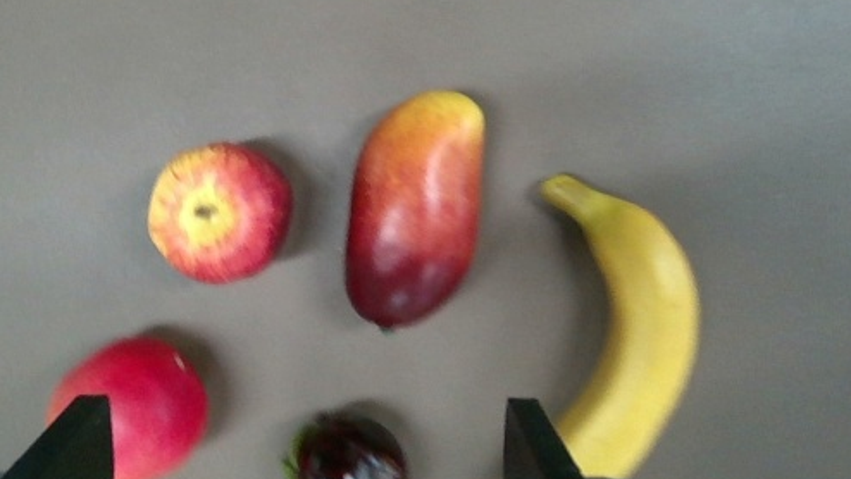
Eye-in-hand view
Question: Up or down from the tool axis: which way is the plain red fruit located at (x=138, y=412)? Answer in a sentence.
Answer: The gripper should go down.

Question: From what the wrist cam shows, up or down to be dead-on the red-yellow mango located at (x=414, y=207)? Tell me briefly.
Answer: Direction: up.

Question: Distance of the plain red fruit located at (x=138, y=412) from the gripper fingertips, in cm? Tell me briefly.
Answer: Looks like 19.4 cm.

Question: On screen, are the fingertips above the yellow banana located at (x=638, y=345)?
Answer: No.

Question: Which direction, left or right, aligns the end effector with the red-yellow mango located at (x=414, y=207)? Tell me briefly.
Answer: The red-yellow mango located at (x=414, y=207)? right.

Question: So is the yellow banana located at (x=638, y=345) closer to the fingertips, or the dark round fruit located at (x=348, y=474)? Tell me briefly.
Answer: Should be the dark round fruit.

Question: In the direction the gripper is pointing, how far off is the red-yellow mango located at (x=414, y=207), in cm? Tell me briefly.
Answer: 15.2 cm forward.

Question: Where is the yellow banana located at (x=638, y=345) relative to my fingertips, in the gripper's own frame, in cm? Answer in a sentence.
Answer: Go 15.2 cm right, 3.3 cm down and 16.0 cm forward.

